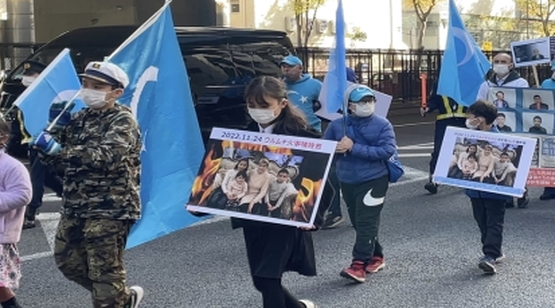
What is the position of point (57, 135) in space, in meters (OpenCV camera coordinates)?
(-1.26, -0.11, 5.84)

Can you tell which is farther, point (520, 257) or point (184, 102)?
point (520, 257)

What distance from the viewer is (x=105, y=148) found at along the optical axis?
5.58 metres

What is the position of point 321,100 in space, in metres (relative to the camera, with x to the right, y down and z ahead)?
(0.44, -0.53, 9.88)

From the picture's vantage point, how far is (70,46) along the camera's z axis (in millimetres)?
15334

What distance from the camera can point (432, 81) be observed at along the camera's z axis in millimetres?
37187

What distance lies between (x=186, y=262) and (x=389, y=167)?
6.24 feet

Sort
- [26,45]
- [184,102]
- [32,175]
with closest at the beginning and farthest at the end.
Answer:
1. [184,102]
2. [32,175]
3. [26,45]

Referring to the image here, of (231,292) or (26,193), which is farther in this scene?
(231,292)

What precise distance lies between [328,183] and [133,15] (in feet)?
58.3

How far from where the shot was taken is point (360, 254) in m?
7.47

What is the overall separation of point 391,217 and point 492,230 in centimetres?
270

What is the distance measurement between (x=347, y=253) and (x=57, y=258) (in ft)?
10.8

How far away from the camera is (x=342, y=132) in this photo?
7.68 m

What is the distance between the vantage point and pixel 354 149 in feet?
24.4

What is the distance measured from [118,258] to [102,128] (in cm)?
77

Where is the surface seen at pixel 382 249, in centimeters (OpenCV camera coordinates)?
(88, 80, 841)

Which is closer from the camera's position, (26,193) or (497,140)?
(26,193)

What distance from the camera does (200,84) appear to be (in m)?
14.5

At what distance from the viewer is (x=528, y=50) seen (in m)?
12.9

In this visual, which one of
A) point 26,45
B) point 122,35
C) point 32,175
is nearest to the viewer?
point 32,175

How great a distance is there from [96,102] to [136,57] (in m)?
0.93

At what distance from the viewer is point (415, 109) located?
109ft
